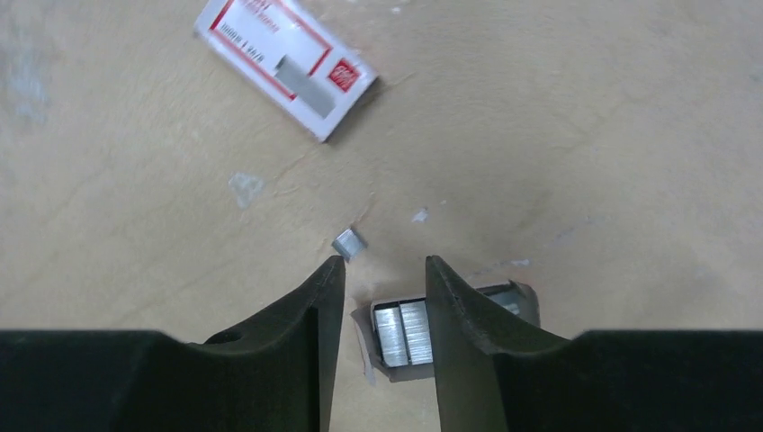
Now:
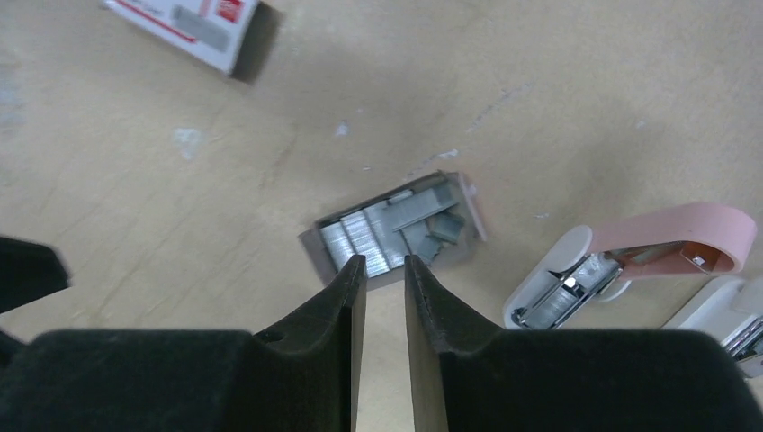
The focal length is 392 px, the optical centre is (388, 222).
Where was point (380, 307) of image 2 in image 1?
[411, 390]
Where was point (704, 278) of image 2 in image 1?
hidden
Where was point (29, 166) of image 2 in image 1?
[42, 171]
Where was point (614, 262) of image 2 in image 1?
hidden
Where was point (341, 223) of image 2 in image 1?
[398, 309]
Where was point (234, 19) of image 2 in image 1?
[345, 88]
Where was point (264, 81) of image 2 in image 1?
[352, 148]
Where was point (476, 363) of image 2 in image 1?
on the gripper
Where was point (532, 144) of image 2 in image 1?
[600, 270]
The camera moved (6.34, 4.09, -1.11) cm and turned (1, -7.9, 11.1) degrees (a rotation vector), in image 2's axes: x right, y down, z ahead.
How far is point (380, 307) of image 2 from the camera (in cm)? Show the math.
In image 1: (411, 390)
Lens distortion: small
Corrected for the turn = (411, 390) rotated by (-1, 7.9, -11.1) degrees = (500, 389)
Shift in x = 500 − 380 = 120 px
Pixels from centre = 500 − 388 = 112 px
Depth = (focal length × move right − pixels from centre × move ahead) / shift = (392 × 6.34 − 112 × (-1.11)) / 120 = (2485.28 − (-124.32)) / 120 = 2609.6 / 120 = 21.7 cm
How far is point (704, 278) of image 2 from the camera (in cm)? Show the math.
In image 1: hidden, so can't triangulate
Estimated depth ≈ 19.0 cm
